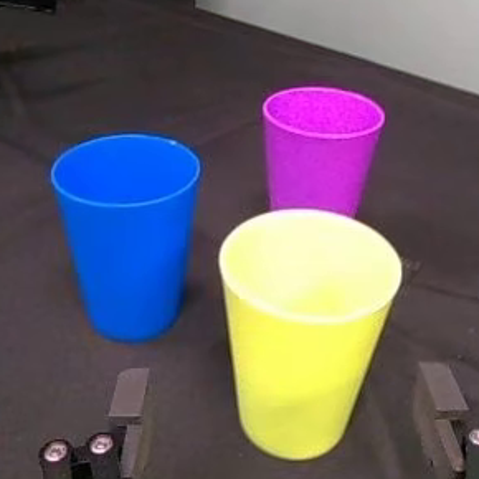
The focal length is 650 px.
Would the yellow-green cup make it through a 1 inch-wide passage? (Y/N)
N

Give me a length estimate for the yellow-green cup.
That's around 3.7 inches.

